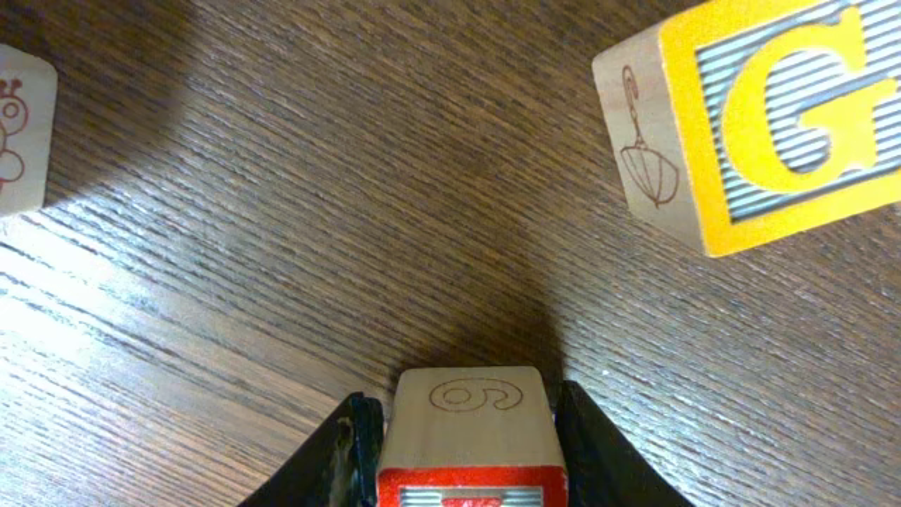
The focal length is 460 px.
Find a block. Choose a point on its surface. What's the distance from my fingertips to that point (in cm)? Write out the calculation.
Where the fingertips would meet: at (446, 416), depth ≈ 9.5 cm
Block: at (26, 72), depth ≈ 7.8 cm
Ahead = object depth - fingertip depth = 7.8 - 9.5 = -1.7 cm
Right of the fingertips ≈ -7.2 cm
Down from the fingertips ≈ -6.5 cm
Straight-line distance = √(ahead² + right² + down²) = √((-1.7)² + (-7.2)² + (-6.5)²) = 9.8 cm
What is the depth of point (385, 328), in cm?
9.7
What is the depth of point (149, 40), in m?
0.084
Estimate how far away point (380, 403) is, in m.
0.102
